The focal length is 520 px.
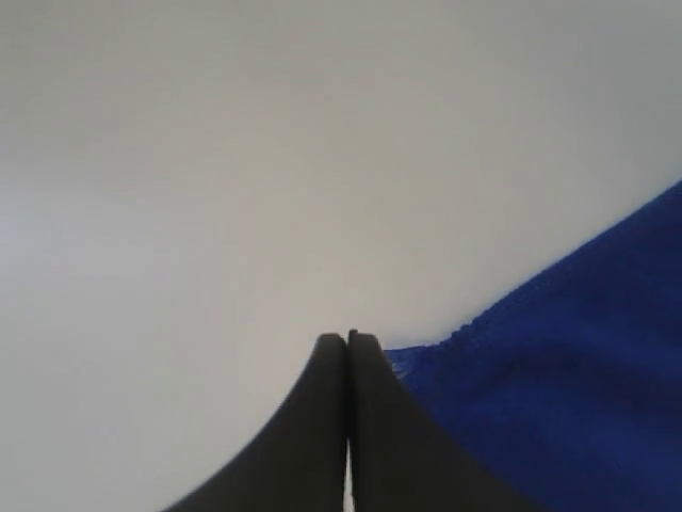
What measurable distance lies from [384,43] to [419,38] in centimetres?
1.5

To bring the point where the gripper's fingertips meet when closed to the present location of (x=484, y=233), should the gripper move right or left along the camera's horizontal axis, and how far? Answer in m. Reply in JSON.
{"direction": "right", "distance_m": 0.056}

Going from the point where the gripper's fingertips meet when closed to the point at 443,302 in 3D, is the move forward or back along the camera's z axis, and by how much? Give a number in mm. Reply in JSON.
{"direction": "forward", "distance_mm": 90}

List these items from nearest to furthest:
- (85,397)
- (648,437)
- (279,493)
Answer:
(279,493)
(648,437)
(85,397)

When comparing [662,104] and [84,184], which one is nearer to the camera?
[662,104]

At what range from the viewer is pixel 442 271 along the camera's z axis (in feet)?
0.692

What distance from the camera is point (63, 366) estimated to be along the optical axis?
25.4 cm

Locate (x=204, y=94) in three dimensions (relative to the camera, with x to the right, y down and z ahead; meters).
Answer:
(-0.065, -0.066, 0.252)

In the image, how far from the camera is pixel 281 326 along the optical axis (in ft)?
0.747

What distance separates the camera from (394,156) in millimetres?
222

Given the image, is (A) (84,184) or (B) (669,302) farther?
(A) (84,184)

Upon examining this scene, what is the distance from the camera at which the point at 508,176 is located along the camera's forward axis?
8.17 inches

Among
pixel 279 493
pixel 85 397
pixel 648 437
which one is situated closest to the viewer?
pixel 279 493

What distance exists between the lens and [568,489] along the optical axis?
0.190m

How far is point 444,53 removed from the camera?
0.725 feet

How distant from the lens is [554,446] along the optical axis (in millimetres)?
194

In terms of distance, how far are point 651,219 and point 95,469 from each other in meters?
0.256

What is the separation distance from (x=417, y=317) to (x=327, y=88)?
0.108 m

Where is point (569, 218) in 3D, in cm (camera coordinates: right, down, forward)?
(8.7, -0.5, 20.0)

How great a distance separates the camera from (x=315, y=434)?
0.077 m

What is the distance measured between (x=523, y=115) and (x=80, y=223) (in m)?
0.212

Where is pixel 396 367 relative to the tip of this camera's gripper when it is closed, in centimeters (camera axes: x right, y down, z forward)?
(2.2, 2.3, 9.2)

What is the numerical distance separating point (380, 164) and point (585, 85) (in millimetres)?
84

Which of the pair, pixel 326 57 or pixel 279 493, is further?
pixel 326 57

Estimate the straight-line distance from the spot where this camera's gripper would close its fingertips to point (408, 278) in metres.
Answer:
0.100

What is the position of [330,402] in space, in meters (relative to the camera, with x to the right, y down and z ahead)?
(-0.001, 0.028, 0.086)
